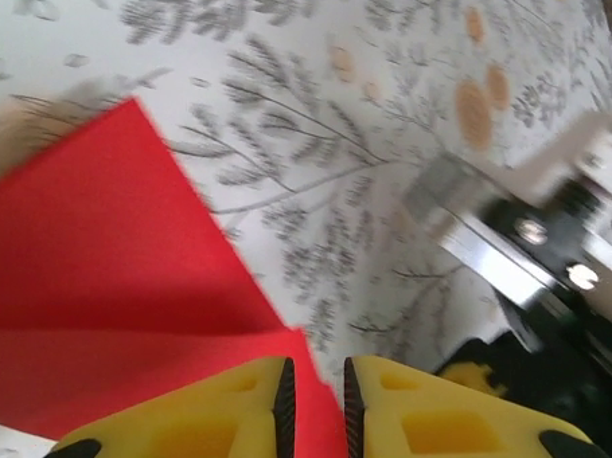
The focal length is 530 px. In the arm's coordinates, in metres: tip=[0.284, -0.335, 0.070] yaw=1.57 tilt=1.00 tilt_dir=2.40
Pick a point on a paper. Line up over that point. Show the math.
Paper: pixel (77, 255)
Going straight down, the gripper lands at: (160, 359)
Error right in the image ≈ -0.023 m
Error up in the image ≈ 0.024 m
Image right, in the arm's axes = (cos(yaw), sin(yaw)) = (cos(1.57), sin(1.57)) = (0.001, 1.000)
Image up, in the arm's axes = (-sin(yaw), cos(yaw)) = (-1.000, 0.001)
Move = error right · image right + error up · image up = -0.023 · (0.001, 1.000) + 0.024 · (-1.000, 0.001) = (-0.024, -0.023) m
Target = tip + move = (0.284, -0.335) + (-0.024, -0.023) = (0.260, -0.358) m
Distance to move = √((-0.024)² + (-0.023)²) = 0.033 m
Lined up already (within 0.02 m)? 0.033 ≥ 0.02, so no
